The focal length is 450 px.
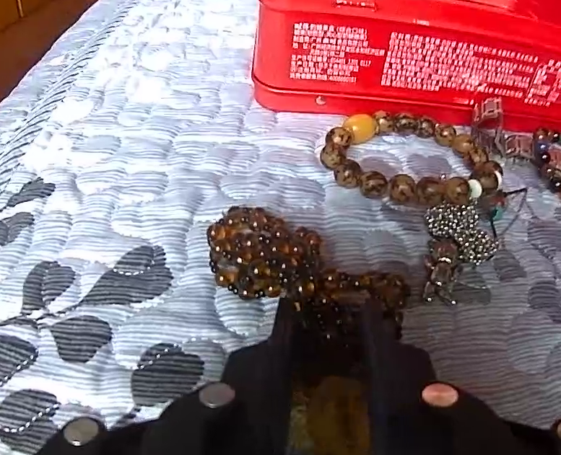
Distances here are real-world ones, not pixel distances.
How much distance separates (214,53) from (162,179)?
113mm

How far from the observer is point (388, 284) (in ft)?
0.424

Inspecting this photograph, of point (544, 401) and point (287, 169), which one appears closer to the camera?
point (544, 401)

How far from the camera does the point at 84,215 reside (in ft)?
0.531

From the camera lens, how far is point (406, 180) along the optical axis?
0.166 meters

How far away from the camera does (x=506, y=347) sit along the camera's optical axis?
132 mm

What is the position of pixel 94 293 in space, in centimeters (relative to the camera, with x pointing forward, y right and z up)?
(14.0, -6.3, -2.3)

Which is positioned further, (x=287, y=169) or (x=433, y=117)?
(x=433, y=117)

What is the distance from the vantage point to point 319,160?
0.191 metres

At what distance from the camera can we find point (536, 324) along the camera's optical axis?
5.44 inches

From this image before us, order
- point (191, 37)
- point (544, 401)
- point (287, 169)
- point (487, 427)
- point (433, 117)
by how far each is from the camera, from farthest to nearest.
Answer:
point (191, 37) > point (433, 117) > point (287, 169) > point (544, 401) > point (487, 427)

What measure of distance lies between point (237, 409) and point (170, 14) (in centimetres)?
29.4

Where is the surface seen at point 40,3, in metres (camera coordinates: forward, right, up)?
(1.347, -0.933, 0.818)

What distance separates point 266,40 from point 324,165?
0.208ft

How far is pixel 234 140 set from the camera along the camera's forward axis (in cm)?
19.9

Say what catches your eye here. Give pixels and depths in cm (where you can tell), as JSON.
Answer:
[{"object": "quilted bed cover", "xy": [94, 136], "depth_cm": 19.6}, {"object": "brown bead necklace", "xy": [282, 256]}, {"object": "large-bead bracelet", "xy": [405, 158]}, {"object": "amber pendant", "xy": [332, 428], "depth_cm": 10.3}]

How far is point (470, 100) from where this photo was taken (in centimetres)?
20.3
